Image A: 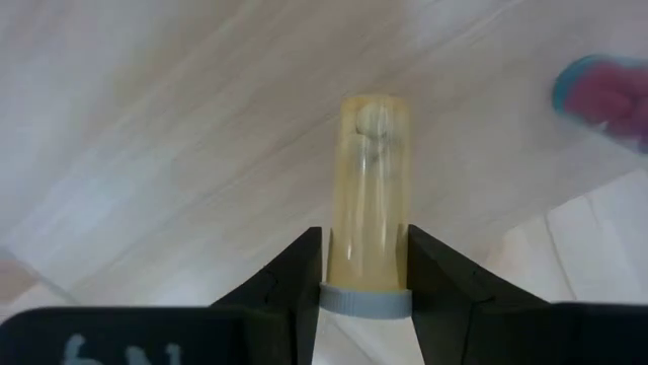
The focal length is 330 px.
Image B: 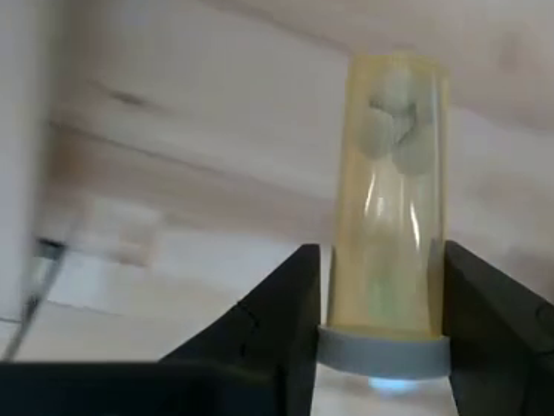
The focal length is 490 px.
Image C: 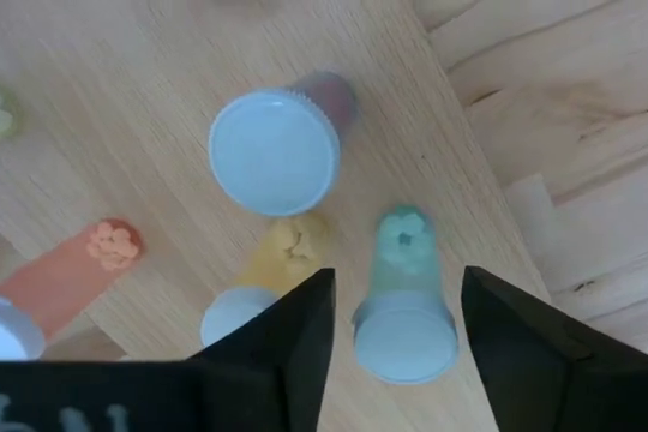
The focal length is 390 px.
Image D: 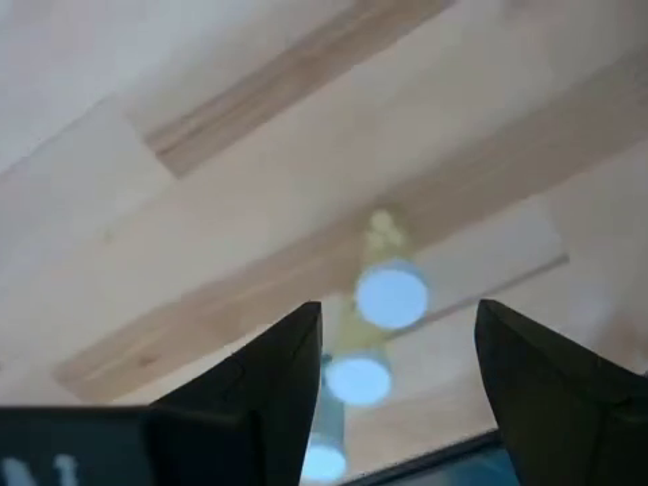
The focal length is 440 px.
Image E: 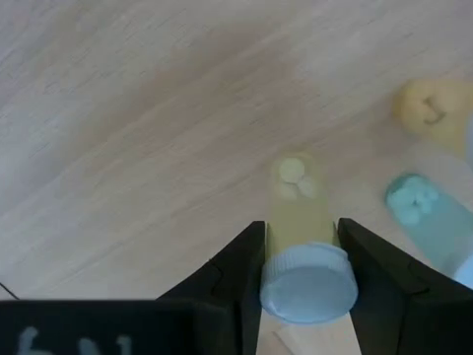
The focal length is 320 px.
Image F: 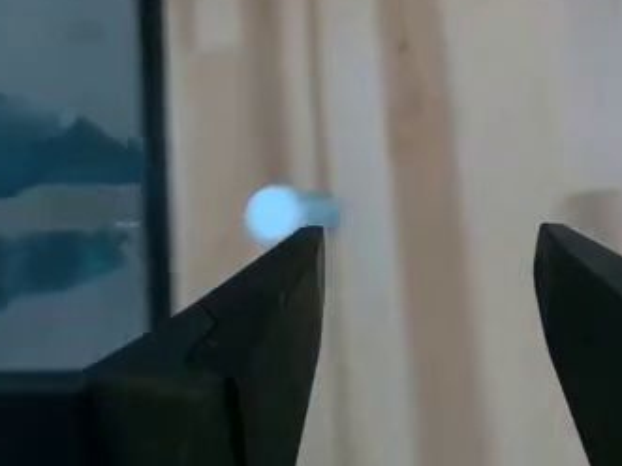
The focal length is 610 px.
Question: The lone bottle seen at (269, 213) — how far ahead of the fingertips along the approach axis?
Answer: 16.4 cm

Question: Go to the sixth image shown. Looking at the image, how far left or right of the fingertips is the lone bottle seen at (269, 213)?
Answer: 6.3 cm left

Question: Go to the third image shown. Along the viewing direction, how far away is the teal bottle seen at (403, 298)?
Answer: 9.7 cm

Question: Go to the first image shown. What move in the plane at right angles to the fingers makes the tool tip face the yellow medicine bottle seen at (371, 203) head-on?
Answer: 0.1 cm right, 1.8 cm up

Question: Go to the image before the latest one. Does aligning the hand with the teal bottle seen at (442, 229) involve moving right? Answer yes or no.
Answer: yes

